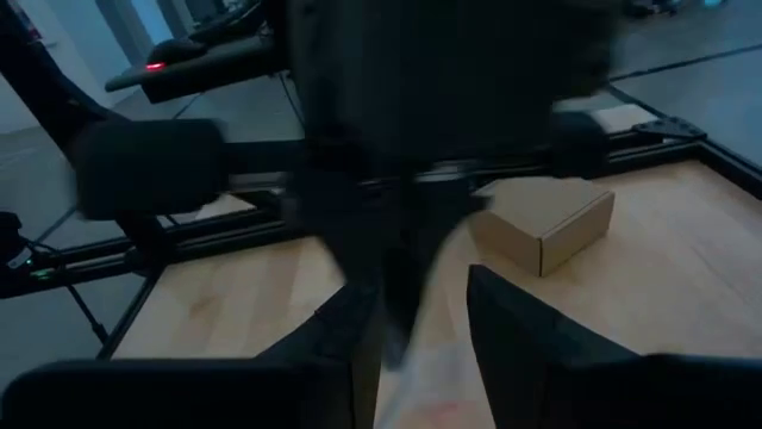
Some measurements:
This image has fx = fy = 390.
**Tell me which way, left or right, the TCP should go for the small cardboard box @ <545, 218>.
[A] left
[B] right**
[B] right

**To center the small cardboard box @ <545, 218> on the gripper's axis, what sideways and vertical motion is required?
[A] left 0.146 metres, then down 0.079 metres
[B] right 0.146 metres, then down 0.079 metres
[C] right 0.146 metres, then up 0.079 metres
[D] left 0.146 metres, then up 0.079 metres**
[B] right 0.146 metres, then down 0.079 metres

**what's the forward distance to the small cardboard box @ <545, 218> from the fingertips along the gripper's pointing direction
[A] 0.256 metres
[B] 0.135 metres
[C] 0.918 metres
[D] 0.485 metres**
[A] 0.256 metres

